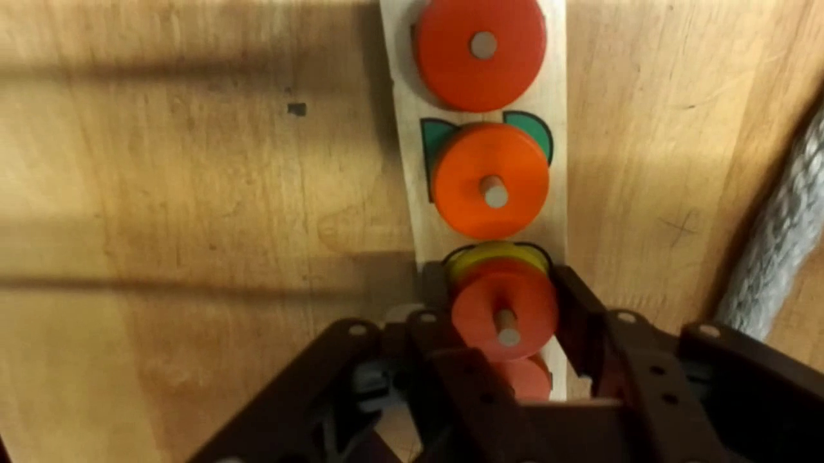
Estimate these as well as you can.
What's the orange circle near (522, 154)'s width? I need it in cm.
3.5 cm.
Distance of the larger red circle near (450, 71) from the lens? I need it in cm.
12.6 cm.
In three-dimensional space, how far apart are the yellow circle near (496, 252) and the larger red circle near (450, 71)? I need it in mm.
59 mm.
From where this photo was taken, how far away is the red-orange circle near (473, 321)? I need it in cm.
14.9 cm.
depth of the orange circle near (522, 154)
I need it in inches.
5.3 in.
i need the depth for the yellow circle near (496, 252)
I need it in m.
0.154 m.
